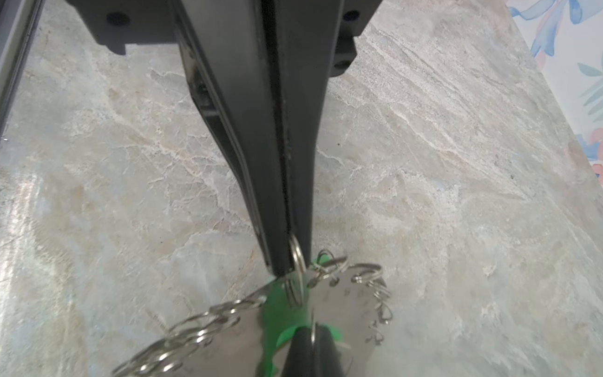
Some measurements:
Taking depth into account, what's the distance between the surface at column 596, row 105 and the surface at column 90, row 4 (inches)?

Looks like 27.3 inches.

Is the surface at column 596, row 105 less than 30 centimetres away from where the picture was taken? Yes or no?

No

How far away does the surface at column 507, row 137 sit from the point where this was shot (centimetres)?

About 41.1 centimetres from the camera.

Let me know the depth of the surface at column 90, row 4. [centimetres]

Estimated at 8.2 centimetres.

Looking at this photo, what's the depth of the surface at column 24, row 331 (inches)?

Looks like 6.3 inches.

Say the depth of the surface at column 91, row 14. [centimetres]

Maybe 9.3 centimetres.

